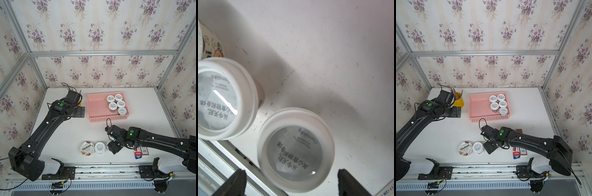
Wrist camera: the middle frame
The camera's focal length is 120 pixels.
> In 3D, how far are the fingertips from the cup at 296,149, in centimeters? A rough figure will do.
2 cm.
